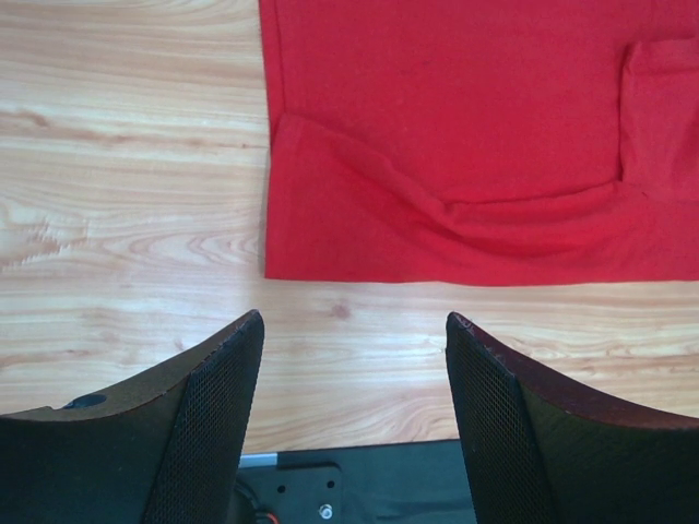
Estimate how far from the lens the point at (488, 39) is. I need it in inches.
16 in
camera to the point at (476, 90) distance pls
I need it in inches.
15 in
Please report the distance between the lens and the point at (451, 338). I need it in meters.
0.14 m
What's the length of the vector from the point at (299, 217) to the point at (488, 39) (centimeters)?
25 cm
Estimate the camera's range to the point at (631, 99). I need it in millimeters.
426 mm
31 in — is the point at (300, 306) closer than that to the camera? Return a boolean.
true
